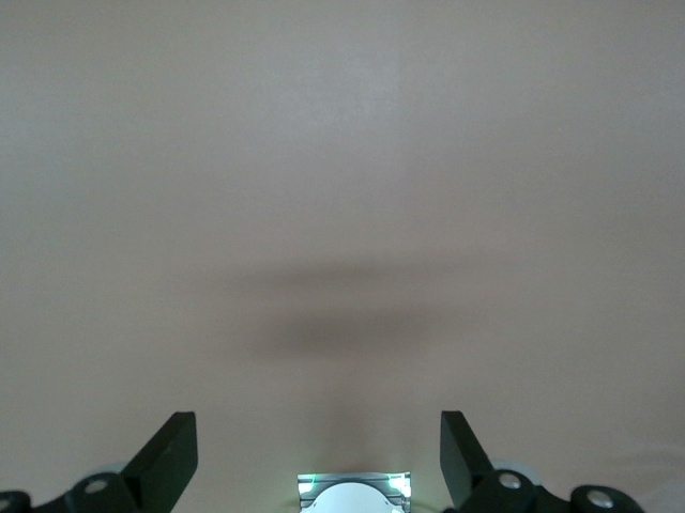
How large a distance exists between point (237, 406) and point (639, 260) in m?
0.66

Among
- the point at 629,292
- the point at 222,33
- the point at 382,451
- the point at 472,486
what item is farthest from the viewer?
the point at 382,451

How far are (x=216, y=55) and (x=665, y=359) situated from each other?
804 millimetres

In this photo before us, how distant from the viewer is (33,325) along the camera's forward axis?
64.3 centimetres

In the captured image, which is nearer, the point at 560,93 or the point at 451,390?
the point at 560,93

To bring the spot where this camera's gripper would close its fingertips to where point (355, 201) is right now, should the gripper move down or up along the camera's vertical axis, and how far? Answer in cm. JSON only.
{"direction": "up", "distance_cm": 14.8}

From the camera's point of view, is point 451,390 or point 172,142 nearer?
point 172,142

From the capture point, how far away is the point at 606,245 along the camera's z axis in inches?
23.80

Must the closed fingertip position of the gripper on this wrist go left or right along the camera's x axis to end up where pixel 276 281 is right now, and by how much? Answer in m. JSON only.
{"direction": "left", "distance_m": 0.093}

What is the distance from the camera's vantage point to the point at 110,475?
0.354 ft

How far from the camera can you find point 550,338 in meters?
0.64

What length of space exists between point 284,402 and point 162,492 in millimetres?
568

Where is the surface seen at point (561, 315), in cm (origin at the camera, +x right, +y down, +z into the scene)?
(32.9, 8.3, 62.9)

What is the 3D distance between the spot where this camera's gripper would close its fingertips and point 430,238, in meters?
0.47

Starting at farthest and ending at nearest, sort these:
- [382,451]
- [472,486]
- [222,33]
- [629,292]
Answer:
[382,451]
[629,292]
[222,33]
[472,486]

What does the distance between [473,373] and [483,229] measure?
0.752 feet

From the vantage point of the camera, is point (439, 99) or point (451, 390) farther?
point (451, 390)

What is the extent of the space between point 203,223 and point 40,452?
496mm

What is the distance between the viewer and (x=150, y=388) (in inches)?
26.17

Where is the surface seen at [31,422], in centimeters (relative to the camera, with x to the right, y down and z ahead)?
(-52.0, 26.8, 68.1)

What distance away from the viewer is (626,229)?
1.964 feet

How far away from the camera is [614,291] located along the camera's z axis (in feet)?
2.03

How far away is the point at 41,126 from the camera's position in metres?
0.58

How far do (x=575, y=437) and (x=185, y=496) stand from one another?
2.182 ft

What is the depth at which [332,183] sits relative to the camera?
23.21 inches

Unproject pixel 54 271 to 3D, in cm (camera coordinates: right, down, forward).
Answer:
(-44.2, 1.6, 62.3)

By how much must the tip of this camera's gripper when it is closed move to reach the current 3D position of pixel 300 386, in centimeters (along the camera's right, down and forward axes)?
(-6.2, 13.7, 49.6)
